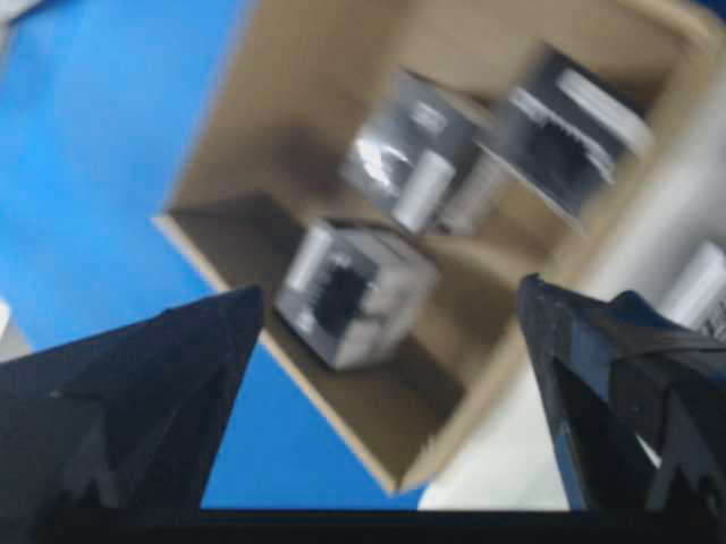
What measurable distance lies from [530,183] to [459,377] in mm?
120

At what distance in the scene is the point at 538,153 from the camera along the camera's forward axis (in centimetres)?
29.7

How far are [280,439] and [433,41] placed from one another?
0.809 ft

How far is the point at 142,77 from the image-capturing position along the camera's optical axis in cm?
53.0

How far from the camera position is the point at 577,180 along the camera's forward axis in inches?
11.33

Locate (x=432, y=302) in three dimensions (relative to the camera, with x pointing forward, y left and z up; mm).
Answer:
(390, -40, -10)

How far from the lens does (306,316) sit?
36.9 centimetres

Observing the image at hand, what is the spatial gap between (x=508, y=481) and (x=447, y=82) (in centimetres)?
20.2

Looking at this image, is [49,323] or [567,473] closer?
[567,473]

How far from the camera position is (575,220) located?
11.36 inches

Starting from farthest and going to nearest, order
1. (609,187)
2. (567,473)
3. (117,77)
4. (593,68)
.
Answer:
(117,77) > (593,68) > (609,187) > (567,473)

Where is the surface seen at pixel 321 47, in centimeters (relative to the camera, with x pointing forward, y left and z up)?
(41.6, 2.0, 13.3)

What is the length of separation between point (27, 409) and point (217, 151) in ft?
1.130

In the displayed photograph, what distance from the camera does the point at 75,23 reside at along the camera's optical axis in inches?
22.66

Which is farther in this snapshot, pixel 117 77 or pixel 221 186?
pixel 117 77

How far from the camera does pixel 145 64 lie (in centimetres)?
52.7

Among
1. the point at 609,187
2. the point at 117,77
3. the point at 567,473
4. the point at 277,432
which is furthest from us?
the point at 117,77

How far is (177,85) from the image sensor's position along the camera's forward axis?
50.8cm

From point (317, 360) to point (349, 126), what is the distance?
0.139 meters

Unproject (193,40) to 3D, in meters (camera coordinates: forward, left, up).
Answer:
(0.496, 0.111, 0.163)

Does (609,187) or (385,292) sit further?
(385,292)

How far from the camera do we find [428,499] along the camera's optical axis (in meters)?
0.382

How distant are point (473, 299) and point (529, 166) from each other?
0.095 m
